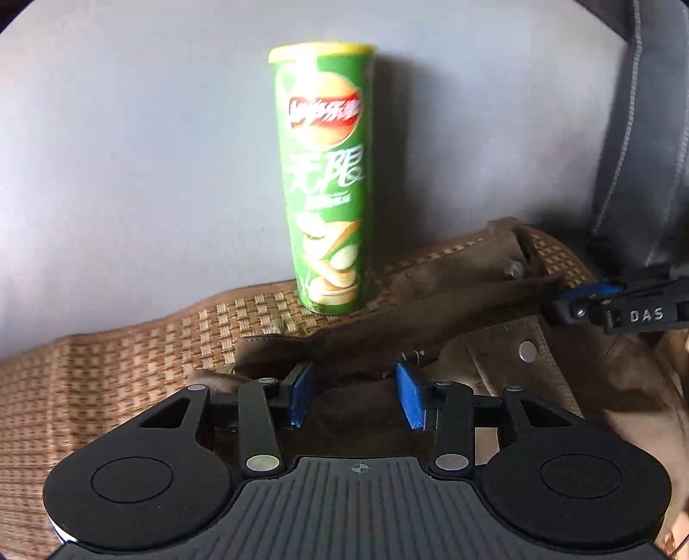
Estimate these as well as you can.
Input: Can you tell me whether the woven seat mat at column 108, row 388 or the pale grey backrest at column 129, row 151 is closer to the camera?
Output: the pale grey backrest
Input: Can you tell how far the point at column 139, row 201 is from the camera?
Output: 8.2 in
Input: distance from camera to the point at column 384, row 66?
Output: 8.0 in
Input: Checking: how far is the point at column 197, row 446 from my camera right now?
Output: 2.4 in
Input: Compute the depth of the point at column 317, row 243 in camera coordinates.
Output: 8.5 in
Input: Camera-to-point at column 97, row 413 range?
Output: 7.7 in
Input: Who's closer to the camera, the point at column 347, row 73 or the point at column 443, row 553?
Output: the point at column 443, row 553
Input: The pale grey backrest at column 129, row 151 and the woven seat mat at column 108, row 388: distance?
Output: 7.9 in
